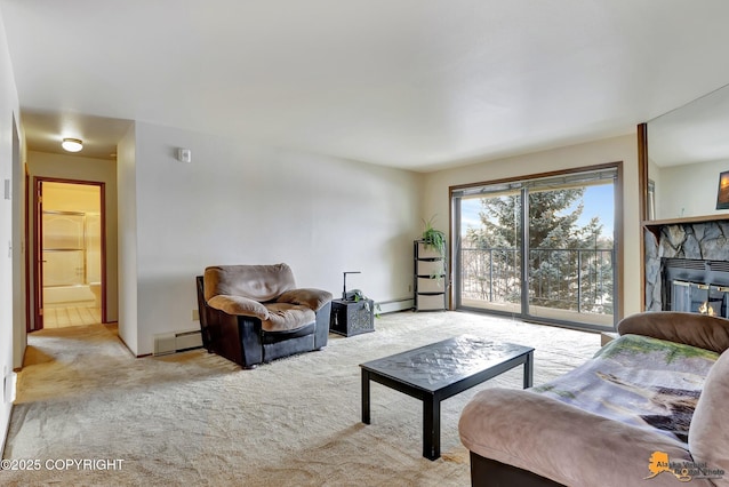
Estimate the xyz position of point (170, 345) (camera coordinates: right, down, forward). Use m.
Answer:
(-1.98, 1.04, 3.83)

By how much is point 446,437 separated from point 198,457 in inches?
52.8

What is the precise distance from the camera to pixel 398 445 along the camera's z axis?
2.05 metres

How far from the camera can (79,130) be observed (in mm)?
3918

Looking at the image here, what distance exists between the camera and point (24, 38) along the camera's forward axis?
2.17 m

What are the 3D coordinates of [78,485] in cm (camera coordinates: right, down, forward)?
(-132, 111, 172)

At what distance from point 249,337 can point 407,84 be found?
2.48 metres

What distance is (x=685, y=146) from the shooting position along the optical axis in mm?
3317

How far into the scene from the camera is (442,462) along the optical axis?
189cm

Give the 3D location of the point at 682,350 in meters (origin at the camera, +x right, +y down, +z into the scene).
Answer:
(1.85, 0.62, 2.18)

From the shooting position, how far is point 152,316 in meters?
3.78

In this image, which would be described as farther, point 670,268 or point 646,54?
point 670,268

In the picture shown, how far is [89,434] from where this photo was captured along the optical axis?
2.18 meters

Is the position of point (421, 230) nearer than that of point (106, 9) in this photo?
No

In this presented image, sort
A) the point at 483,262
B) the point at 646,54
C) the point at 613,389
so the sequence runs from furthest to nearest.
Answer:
the point at 483,262, the point at 646,54, the point at 613,389

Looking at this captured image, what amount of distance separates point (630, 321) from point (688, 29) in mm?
1827

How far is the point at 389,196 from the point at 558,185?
242 centimetres

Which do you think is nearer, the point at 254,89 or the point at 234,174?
the point at 254,89

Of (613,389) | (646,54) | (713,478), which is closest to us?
(713,478)

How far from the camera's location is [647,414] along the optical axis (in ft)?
4.64

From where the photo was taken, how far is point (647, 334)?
2.49 meters

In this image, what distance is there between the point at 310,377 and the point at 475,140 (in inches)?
125

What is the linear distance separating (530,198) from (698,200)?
2238 millimetres
